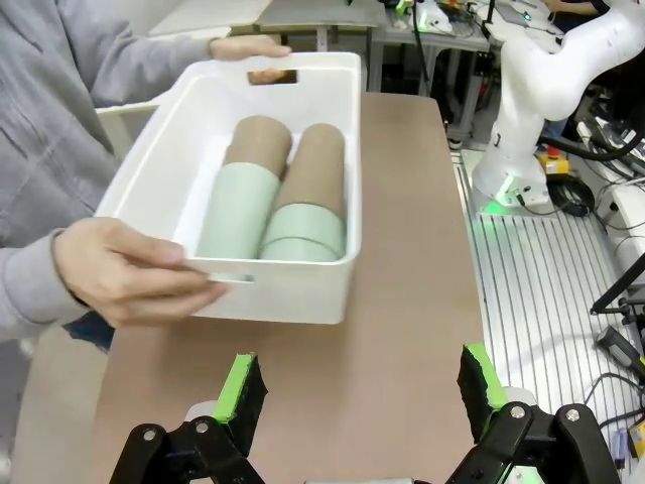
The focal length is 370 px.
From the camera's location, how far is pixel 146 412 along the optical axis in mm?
465

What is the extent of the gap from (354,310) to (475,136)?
2099 millimetres

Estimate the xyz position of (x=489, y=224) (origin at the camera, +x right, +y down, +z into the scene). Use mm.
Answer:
(403, -63, 828)

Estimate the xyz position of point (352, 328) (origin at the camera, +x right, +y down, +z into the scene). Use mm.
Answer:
(43, 118, 545)

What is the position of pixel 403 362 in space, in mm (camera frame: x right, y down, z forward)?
(117, 164, 510)

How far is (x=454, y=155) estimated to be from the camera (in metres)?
0.979

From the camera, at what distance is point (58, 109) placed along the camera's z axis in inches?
16.11

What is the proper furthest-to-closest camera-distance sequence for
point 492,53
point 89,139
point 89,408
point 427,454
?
point 492,53, point 89,408, point 89,139, point 427,454

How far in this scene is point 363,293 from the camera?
1.893ft

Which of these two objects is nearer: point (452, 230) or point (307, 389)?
point (307, 389)

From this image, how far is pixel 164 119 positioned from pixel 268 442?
17.66 inches

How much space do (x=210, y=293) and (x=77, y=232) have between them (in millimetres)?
123

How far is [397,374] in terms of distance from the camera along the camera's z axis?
499 millimetres

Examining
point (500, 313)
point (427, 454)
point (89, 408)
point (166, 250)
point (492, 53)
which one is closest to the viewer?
point (166, 250)

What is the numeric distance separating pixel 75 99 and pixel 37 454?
1625 millimetres

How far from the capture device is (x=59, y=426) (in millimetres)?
1197

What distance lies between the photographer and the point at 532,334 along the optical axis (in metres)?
0.666

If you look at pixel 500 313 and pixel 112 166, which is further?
pixel 500 313

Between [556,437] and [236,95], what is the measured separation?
0.554m

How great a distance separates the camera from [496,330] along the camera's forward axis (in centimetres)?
67.6

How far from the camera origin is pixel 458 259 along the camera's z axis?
2.000ft

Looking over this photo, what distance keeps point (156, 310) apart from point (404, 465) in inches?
14.76

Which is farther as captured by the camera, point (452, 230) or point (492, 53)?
point (492, 53)
